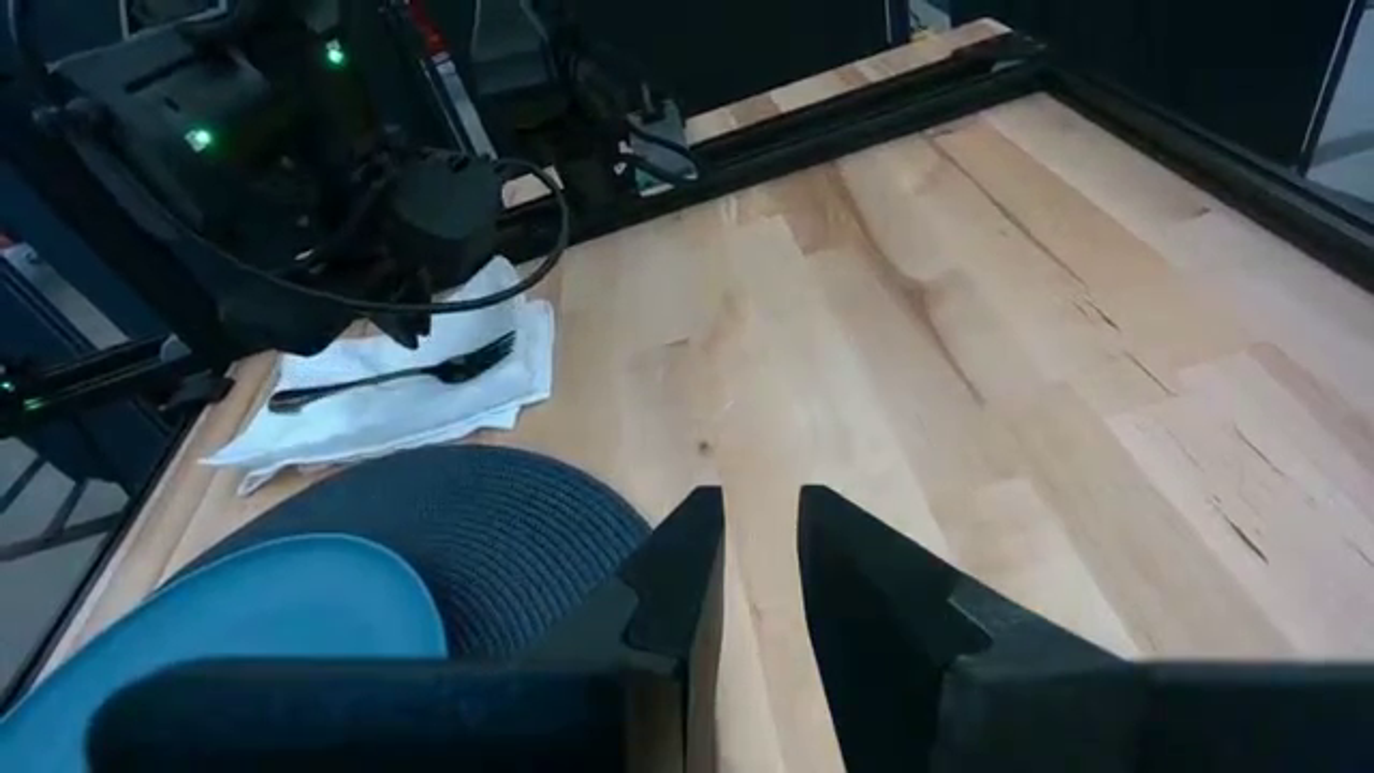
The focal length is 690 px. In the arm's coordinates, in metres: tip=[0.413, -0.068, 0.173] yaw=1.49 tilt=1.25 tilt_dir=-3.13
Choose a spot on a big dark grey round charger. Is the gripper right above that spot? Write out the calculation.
Big dark grey round charger: pixel (484, 527)
Spot straight below the gripper: below the image
Error right in the image ≈ -0.175 m
Error up in the image ≈ 0.166 m
Image right, in the arm's axes = (cos(yaw), sin(yaw)) = (cos(1.49), sin(1.49)) = (0.081, 0.997)
Image up, in the arm's axes = (-sin(yaw), cos(yaw)) = (-0.997, 0.081)
Move = error right × image right + error up × image up = -0.175 × (0.081, 0.997) + 0.166 × (-0.997, 0.081) = (-0.180, -0.161) m
New position = tip + move = (0.413, -0.068) + (-0.180, -0.161) = (0.233, -0.229) m
Distance to move = √((-0.180)² + (-0.161)²) = 0.241 m
Lined up (within 0.02 m)? 0.241 ≥ 0.02, so no
